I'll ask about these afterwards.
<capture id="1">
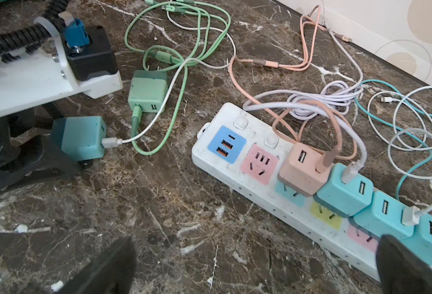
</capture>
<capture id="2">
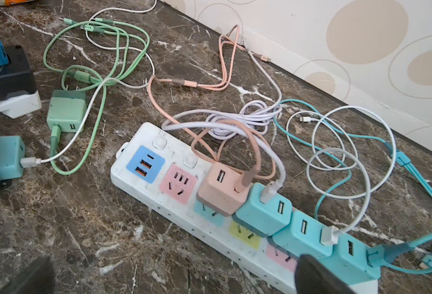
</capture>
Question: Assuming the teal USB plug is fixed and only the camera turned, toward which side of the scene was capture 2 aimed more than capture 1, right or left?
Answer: right

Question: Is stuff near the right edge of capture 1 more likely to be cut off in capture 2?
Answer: no

